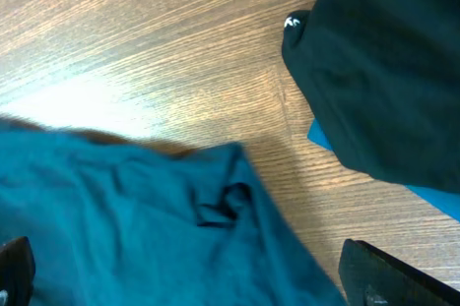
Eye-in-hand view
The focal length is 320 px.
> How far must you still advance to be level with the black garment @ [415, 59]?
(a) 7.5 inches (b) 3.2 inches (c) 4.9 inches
c
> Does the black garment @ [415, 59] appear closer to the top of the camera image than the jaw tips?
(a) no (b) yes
b
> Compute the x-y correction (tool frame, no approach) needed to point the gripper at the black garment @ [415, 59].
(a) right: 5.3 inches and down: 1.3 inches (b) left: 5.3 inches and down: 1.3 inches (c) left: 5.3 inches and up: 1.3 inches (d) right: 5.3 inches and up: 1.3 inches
d
